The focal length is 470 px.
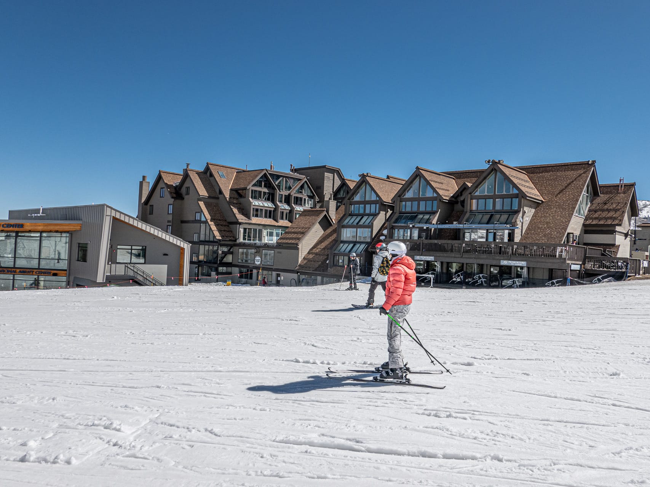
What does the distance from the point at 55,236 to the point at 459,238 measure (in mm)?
26871

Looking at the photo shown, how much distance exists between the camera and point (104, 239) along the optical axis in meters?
26.4

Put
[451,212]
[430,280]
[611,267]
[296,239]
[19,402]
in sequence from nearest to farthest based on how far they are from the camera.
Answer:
[19,402] → [611,267] → [430,280] → [451,212] → [296,239]

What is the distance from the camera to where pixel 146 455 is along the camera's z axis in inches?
175

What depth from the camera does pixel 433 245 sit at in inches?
1231

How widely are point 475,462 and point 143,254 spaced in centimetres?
2959

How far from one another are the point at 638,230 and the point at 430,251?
3275cm

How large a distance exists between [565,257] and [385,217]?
17396mm

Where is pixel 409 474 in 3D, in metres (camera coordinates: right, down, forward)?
(0.75, 2.04, 4.08)

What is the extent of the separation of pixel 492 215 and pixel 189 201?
32.2 meters

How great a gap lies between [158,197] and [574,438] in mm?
54038

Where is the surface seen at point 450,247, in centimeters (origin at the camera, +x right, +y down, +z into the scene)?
(834, 29, 3066)

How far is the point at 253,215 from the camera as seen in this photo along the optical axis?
49.9m

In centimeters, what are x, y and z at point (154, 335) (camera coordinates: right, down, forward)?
(-364, 197, 1011)

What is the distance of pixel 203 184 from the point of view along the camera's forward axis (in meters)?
50.6

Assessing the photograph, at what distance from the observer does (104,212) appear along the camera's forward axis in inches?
1042

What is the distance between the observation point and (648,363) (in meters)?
7.76

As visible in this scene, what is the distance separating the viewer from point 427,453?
14.6 ft

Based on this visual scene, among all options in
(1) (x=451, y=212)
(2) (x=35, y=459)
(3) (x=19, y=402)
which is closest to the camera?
(2) (x=35, y=459)

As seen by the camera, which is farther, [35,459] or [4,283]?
[4,283]

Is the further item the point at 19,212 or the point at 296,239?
the point at 296,239

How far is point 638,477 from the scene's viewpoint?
3.97 meters

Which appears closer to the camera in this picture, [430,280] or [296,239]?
[430,280]
